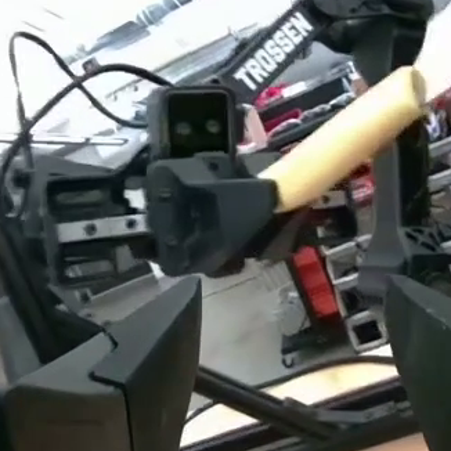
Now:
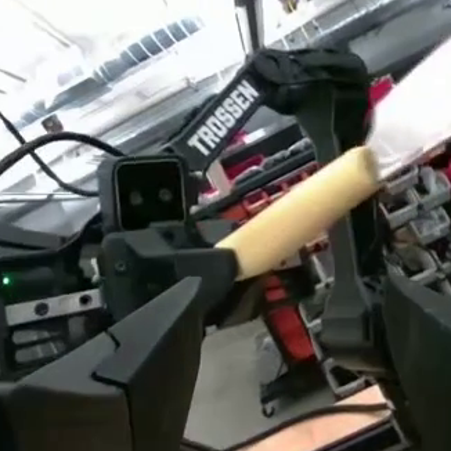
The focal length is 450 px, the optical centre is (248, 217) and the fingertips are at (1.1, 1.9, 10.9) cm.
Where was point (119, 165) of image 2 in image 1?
[168, 94]
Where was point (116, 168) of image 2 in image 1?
[166, 96]
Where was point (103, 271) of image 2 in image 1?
[148, 198]
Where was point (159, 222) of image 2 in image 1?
[205, 152]
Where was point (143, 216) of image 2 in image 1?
[188, 147]
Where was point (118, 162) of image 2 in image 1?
[167, 91]
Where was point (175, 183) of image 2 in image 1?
[222, 115]
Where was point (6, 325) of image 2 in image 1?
[57, 242]
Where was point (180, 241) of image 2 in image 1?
[224, 172]
